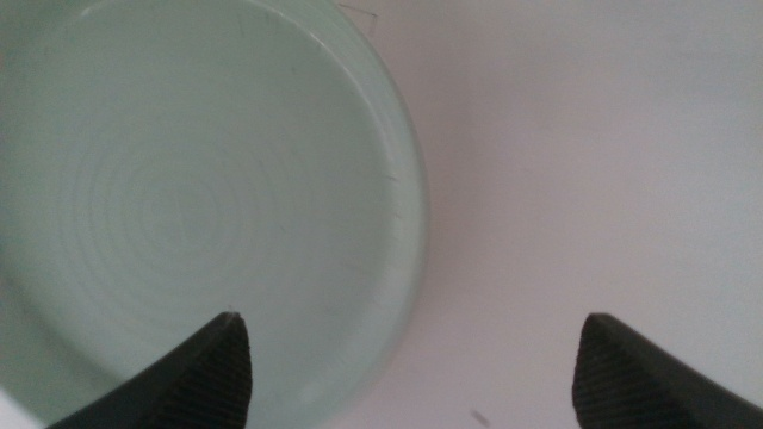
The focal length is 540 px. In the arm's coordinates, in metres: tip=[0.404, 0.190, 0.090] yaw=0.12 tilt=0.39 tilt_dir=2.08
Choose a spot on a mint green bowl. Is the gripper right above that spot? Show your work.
Mint green bowl: at (212, 176)
Where the gripper would land: (431, 307)
Gap right in the image ≈ -0.079 m
Gap up in the image ≈ 0.048 m
Image right, in the arm's axes = (cos(yaw), sin(yaw)) = (cos(0.12), sin(0.12)) = (0.993, 0.120)
Image up, in the arm's axes = (-sin(yaw), cos(yaw)) = (-0.120, 0.993)
Move = gap right · image right + gap up · image up = -0.079 · (0.993, 0.120) + 0.048 · (-0.120, 0.993) = (-0.084, 0.038) m
Goal = tip + move = (0.404, 0.190) + (-0.084, 0.038) = (0.320, 0.228) m
Length of the move = √((-0.084)² + 0.038²) = 0.092 m
Lined up (within 0.02 m)? 0.092 ≥ 0.02, so no
